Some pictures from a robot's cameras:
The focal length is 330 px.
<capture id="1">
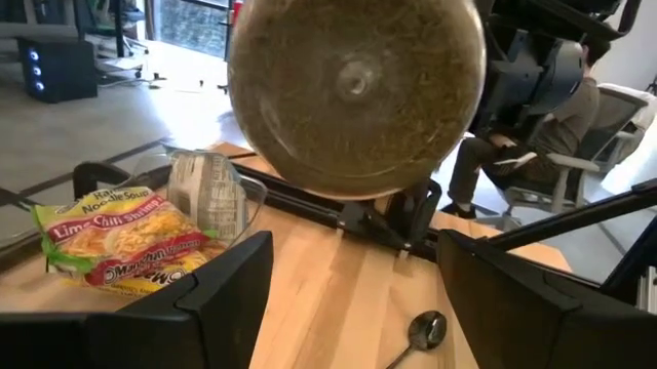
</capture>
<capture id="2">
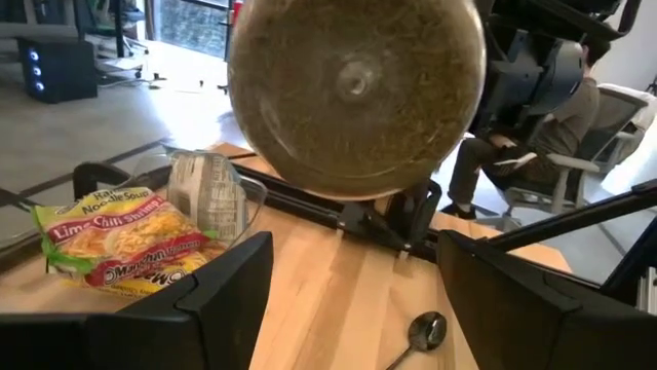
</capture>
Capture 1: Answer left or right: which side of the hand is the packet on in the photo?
Left.

